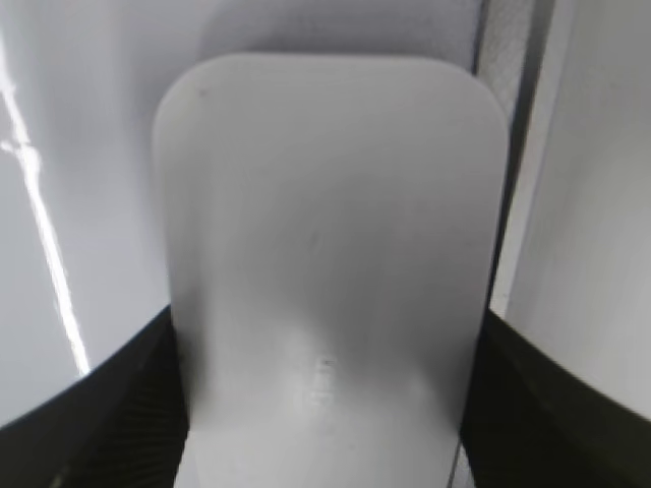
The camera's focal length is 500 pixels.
[request] Which is nearer in depth, the surface at <182, 171> or the surface at <125, 309>?
A. the surface at <182, 171> B. the surface at <125, 309>
[reply] A.
[request] What distance is the surface at <205, 356> from the camera at?
A. 10.1 cm B. 6.5 cm
[reply] A.
[request] Compute the depth of the eraser at <326, 234> in camera coordinates.
A. 3.6 cm B. 5.8 cm C. 2.2 cm D. 9.3 cm
[reply] D.
[request] Judging from the image, how far is the eraser at <326, 234> from the surface at <125, 309>?
A. 8.7 cm B. 4.3 cm
[reply] A.
[request] Taking 20 cm as the threshold, is the surface at <345, 453> beyond it from the camera?
A. Yes B. No
[reply] B.
